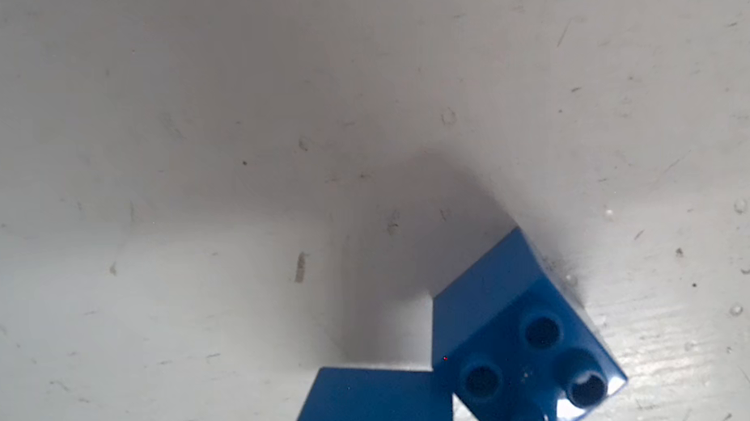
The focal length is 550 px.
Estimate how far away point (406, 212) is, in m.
0.147
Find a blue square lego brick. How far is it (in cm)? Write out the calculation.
Location: (521, 357)
Edge pixels: (456, 394), (574, 304)
Apparent size = √((574 - 456)² + (394 - 304)²) = 148 px
Actual size ≈ 3.0 cm
Depth = focal length × actual size / apparent size = 550 × 3.0 / 148 = 11.1 cm
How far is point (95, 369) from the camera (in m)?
0.156
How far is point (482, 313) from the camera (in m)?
0.118
